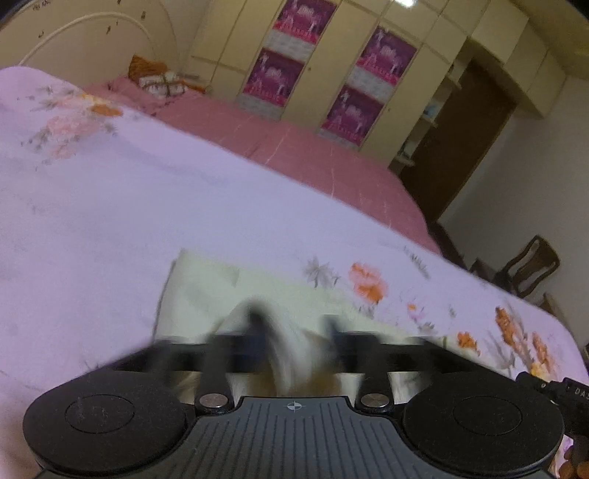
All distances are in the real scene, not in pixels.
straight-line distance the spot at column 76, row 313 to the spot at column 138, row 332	5 centimetres
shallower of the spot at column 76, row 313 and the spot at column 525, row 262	the spot at column 76, row 313
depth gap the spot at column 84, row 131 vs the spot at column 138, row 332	9 centimetres
